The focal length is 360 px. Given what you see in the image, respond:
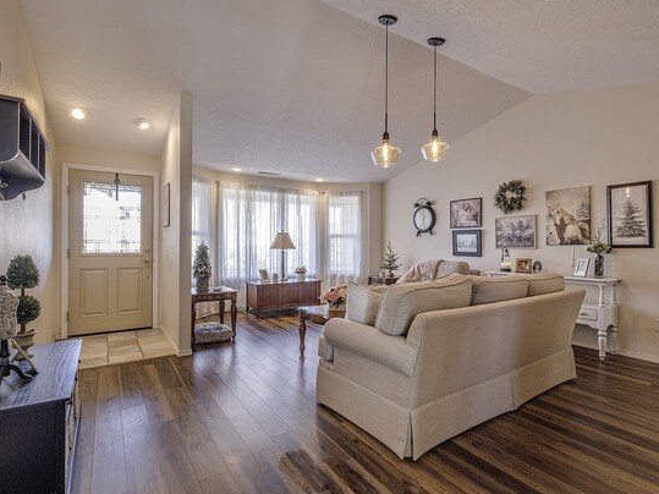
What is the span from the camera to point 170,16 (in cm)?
268

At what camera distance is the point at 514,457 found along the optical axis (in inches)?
79.9

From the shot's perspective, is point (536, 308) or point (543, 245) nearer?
point (536, 308)

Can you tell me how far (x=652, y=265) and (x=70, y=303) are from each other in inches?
257

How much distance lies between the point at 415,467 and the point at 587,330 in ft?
11.4

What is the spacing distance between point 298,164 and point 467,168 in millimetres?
2608

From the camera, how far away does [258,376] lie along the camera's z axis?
3183 millimetres

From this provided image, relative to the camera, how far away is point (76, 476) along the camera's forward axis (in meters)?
1.79

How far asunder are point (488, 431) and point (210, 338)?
3030 millimetres

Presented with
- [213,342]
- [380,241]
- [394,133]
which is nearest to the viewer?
[213,342]

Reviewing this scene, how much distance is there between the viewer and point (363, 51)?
134 inches

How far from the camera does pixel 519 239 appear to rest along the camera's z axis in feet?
15.9

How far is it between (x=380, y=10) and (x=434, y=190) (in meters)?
3.76

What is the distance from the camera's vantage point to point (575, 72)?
3.57 m

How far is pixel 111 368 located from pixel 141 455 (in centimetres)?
165

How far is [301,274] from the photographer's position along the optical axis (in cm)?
617

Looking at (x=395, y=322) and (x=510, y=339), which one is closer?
(x=395, y=322)

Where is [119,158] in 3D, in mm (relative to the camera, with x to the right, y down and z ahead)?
(-2764, -1163, 4571)

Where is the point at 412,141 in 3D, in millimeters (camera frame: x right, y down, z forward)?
(1249, -1601, 5408)

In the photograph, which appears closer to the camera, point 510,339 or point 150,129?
point 510,339

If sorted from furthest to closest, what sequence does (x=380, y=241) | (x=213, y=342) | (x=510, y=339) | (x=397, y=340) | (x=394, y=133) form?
(x=380, y=241) → (x=394, y=133) → (x=213, y=342) → (x=510, y=339) → (x=397, y=340)

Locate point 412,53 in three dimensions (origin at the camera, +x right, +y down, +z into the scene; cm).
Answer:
(81, -190, 349)

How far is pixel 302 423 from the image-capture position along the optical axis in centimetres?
236
